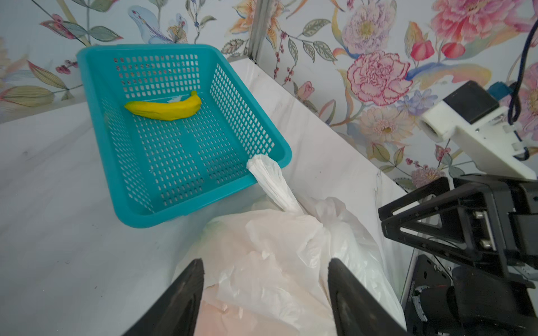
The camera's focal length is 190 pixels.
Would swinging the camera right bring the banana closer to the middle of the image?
no
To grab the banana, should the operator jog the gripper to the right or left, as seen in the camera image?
left
